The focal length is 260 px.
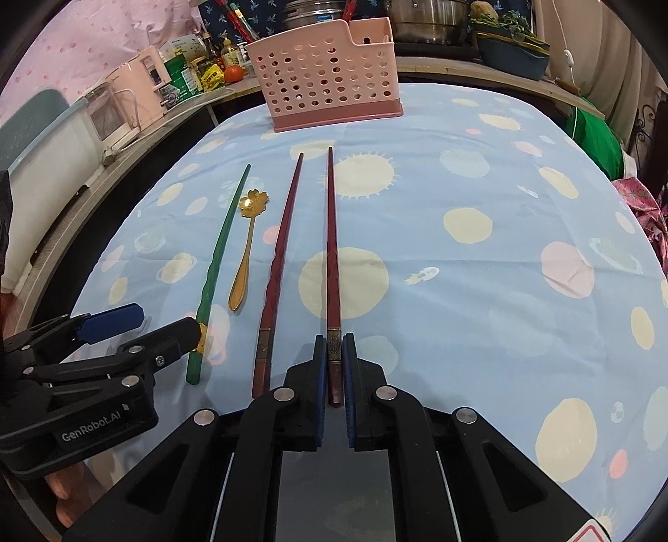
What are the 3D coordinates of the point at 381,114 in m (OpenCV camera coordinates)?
(0.060, -0.217, 0.284)

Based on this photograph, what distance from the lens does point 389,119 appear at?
273 millimetres

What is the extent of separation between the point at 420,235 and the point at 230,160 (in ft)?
0.892

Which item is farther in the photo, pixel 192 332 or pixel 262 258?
pixel 262 258

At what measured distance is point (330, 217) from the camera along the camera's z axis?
7.13 inches

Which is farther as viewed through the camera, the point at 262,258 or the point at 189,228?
the point at 189,228

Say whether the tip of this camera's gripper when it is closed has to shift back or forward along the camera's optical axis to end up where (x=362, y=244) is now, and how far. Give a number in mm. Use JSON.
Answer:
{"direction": "forward", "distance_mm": 36}

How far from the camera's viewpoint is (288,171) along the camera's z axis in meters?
0.241

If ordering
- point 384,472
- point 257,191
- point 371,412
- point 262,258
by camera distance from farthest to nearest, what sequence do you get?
point 257,191, point 262,258, point 384,472, point 371,412

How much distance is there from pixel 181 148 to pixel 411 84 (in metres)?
0.573

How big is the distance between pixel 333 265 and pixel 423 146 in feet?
0.534

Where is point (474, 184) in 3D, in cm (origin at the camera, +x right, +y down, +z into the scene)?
(11.2, -7.7, 17.6)

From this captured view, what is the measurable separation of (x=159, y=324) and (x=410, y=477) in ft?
0.633

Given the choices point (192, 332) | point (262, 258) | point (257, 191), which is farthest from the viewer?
point (257, 191)

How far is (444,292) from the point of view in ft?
0.438

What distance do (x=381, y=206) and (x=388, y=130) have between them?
5.45 inches

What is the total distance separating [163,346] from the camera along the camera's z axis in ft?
0.325

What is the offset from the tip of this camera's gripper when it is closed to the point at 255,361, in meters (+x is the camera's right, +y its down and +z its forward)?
(-0.044, 0.007, 0.000)

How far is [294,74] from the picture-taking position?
24.7 centimetres

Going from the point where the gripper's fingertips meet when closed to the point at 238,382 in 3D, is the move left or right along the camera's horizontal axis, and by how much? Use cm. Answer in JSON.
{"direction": "left", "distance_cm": 5.4}

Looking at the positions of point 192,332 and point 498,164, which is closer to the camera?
point 192,332

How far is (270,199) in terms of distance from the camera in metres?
0.218

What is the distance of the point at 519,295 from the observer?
120 mm

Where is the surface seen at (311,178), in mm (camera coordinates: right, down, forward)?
(-22, -92, 222)

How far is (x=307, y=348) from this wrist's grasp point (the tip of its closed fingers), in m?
0.016

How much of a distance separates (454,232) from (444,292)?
47 mm

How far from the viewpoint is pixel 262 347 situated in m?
0.134
